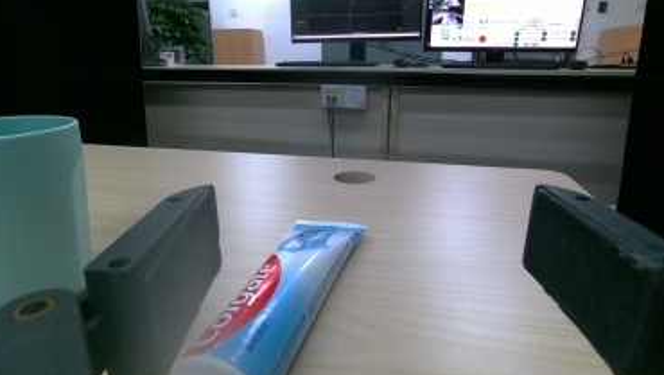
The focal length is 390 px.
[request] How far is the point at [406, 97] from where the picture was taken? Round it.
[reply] The depth is 5 ft.
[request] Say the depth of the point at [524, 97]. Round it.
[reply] Maybe 5 ft.
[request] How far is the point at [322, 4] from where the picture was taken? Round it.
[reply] Approximately 6 ft.
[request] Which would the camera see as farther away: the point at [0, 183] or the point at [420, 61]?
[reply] The point at [420, 61], by depth.
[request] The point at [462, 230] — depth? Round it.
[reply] Roughly 1 ft from the viewpoint.
